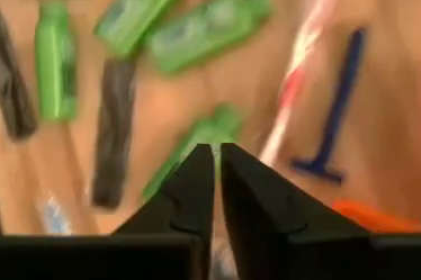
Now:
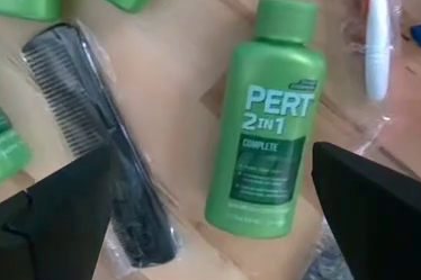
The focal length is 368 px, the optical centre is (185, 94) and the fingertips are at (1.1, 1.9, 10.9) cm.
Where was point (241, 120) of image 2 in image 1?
[182, 154]
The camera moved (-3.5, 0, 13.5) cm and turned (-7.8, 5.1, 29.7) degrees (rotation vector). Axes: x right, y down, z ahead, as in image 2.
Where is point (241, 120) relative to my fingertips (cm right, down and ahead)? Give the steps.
Same point in image 1: (182, 154)
Lens distortion: small
With the camera's turn undone = (182, 154) rotated by (7.8, -5.1, -29.7) degrees = (168, 108)
Shift in x = 168 - 241 = -73 px
Pixels from centre = 168 - 185 = -17 px
Depth = (focal length * move right - pixels from centre * move ahead) / shift = (368 * (-3.5) - (-17) * 13.5) / (-73) = (-1288 - (-229.5)) / (-73) = -1058.5 / (-73) = 14.5 cm
Right of the camera = (x - centre x) * depth / focal length = (241 - 185) * 14.5 / 368 = 2.2 cm
Down from the camera = (y - centre y) * depth / focal length = (120 - 94) * 14.5 / 368 = 1.0 cm
From the fingertips = (right, down, depth) - fingertips = (2.2, 1.0, 14.5) - (1.1, 1.9, 10.9) = (1.1, -0.9, 3.6) cm
If I closed now, would that point be between the fingertips? no
